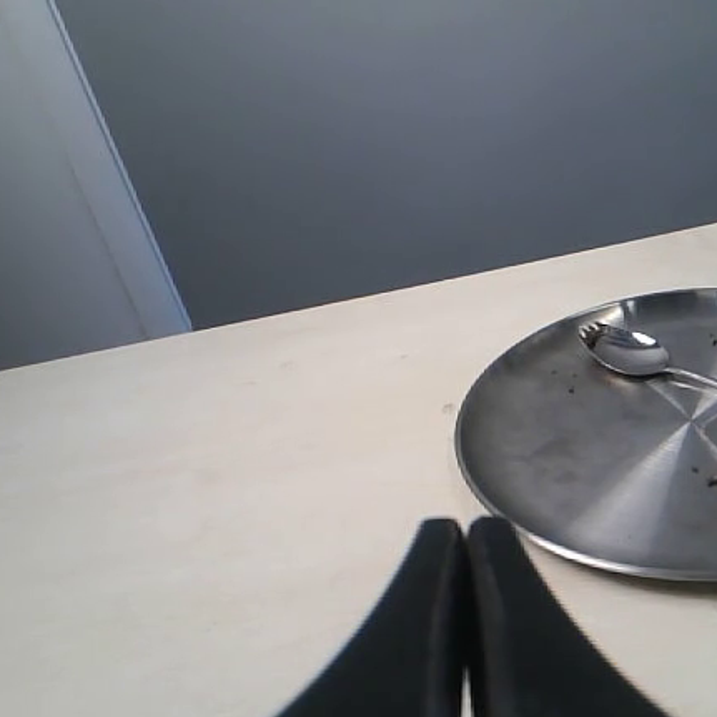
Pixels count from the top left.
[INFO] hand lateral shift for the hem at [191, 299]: not in the image
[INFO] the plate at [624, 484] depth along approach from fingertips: 28.2 cm
